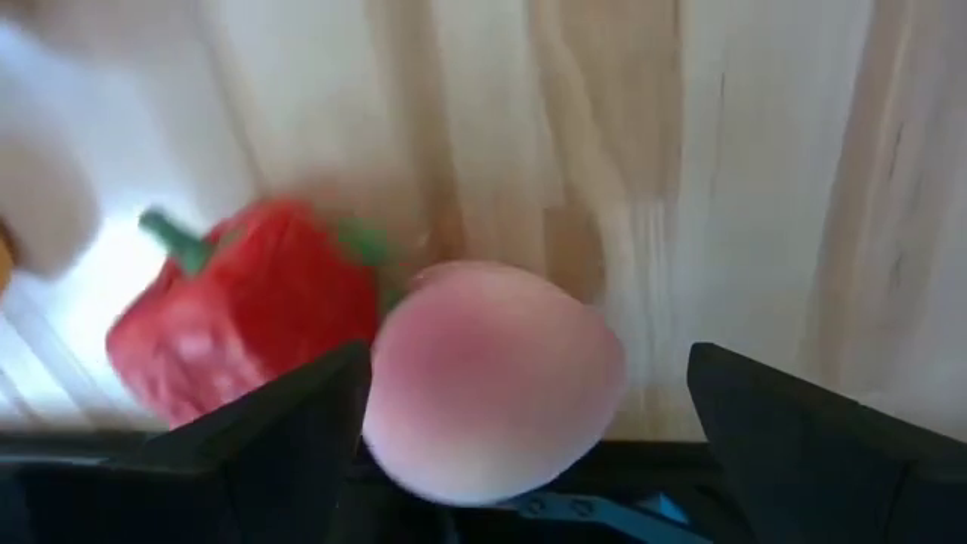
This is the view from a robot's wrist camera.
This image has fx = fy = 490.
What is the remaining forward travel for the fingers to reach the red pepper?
Roughly 6.0 cm
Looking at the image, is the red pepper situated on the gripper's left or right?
Left
